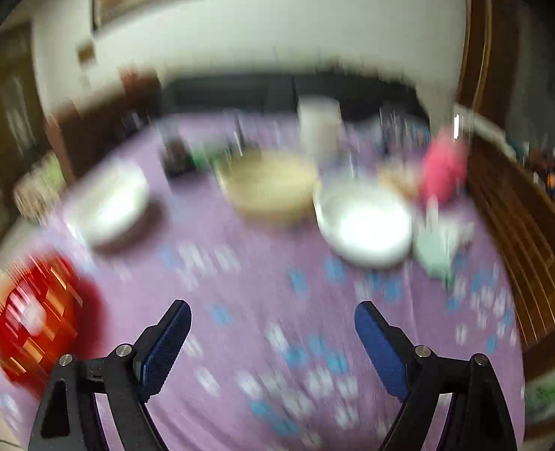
Which is further into the scene, the spot at (273, 105) or the spot at (135, 205)?
spot at (273, 105)
Relative to the camera, is the spot at (278, 316) nearer than the spot at (448, 115)?
Yep.
How far into the scene is the spot at (323, 227), counting from the camera in cm? Number only.
25.9
The spot at (383, 97) — depth in cm? Number only.
115.3
From this vantage point, how far off is the spot at (232, 226) in cm? Number only.
31.2
